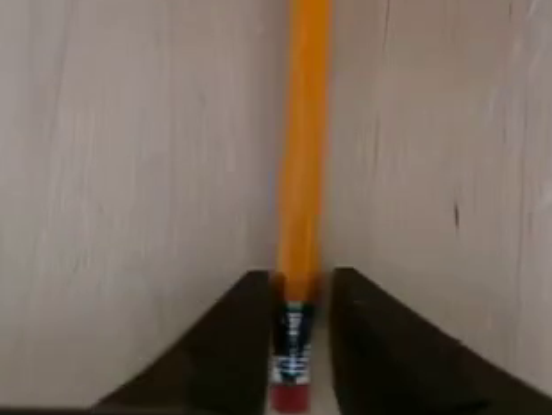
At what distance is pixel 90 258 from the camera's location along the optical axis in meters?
0.085

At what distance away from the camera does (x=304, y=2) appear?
0.090 meters

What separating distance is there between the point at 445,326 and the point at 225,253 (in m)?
0.037

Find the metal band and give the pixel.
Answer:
(292, 340)

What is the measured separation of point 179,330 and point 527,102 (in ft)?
0.221

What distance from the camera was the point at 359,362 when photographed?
82 mm

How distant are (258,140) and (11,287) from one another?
4.3cm

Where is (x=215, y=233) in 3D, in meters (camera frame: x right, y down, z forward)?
(-0.009, 0.004, 0.088)

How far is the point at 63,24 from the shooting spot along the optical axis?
85 mm

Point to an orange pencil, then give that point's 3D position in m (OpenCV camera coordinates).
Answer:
[304, 86], at (0.004, -0.019, 0.090)

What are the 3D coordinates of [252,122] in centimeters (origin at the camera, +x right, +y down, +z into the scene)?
(-0.4, -1.3, 8.8)

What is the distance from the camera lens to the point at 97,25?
86mm

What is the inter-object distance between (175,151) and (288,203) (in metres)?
0.019

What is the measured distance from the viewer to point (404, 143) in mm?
93

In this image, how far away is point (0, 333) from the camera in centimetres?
8.4

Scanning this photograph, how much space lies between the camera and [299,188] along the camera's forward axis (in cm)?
9.0
